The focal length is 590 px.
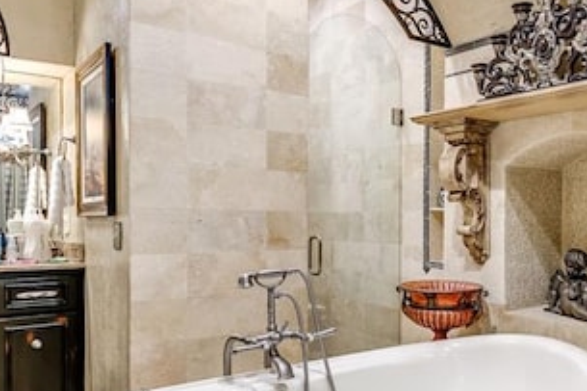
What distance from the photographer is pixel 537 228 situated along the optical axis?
2.77 meters

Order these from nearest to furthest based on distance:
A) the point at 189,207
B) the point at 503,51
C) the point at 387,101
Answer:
the point at 503,51, the point at 189,207, the point at 387,101

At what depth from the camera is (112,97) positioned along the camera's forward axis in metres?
3.27

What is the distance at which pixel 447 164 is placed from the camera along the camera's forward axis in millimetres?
2818

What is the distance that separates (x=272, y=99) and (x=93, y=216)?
1202 millimetres

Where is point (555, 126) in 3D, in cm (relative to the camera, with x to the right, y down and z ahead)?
(115, -31, 244)

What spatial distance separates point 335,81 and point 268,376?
2.54 metres

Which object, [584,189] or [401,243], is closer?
[584,189]

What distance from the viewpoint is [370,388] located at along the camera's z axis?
223 cm

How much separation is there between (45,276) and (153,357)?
119cm

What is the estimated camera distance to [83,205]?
3800 millimetres

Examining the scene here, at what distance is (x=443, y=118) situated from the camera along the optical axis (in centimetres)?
275

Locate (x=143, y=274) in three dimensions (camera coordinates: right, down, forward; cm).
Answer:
(-69, 39, 300)

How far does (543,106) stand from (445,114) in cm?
48

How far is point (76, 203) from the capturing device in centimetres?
411

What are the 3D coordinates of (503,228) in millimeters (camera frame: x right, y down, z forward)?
(1013, 156, 2697)

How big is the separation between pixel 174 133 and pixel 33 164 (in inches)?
72.0

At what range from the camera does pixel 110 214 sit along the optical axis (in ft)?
10.7

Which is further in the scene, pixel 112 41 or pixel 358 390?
pixel 112 41

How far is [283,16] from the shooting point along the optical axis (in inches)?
134

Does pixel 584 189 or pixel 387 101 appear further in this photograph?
pixel 387 101

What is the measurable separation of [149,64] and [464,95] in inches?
61.0

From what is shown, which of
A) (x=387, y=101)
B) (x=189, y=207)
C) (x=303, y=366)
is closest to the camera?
(x=303, y=366)
